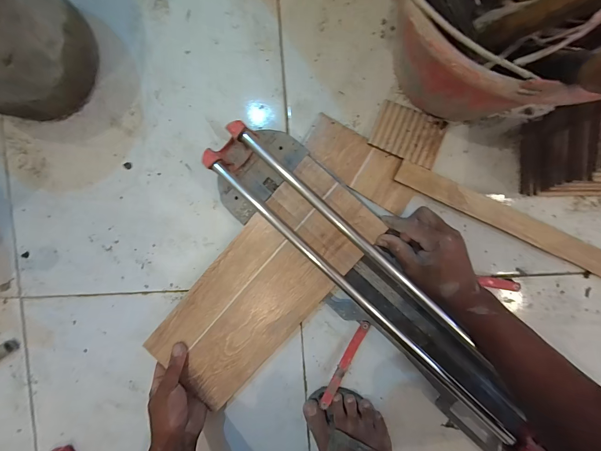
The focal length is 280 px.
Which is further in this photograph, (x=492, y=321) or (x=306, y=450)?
(x=306, y=450)

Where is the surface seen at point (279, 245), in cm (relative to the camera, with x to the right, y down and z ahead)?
(-3.1, 2.9, 41.9)

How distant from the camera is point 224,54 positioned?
44.6 cm

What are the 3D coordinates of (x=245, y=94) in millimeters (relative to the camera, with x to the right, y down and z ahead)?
(-87, -206, 446)

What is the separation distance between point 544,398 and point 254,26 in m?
0.61

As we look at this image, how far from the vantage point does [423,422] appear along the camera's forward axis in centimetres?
43.7

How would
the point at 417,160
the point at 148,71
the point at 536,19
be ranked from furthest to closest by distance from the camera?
the point at 148,71 > the point at 417,160 > the point at 536,19

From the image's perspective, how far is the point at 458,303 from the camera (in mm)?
349

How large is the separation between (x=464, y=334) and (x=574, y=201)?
0.26 metres

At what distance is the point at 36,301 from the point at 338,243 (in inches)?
21.44

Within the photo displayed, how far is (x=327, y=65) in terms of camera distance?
1.418 ft

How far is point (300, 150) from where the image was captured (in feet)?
1.35

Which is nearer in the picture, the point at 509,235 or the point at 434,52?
the point at 434,52

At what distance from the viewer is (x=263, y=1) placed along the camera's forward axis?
17.33 inches

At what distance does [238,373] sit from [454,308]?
32.8cm

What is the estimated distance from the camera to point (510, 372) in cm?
32.4

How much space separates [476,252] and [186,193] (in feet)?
1.52

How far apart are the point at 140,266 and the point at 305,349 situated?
1.013ft

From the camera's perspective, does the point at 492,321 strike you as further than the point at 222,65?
No

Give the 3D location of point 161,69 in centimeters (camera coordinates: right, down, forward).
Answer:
(-22.8, -25.4, 46.2)

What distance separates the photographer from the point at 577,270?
0.41 meters

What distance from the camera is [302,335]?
1.496 feet

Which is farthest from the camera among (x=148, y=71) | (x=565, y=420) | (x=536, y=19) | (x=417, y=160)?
(x=148, y=71)
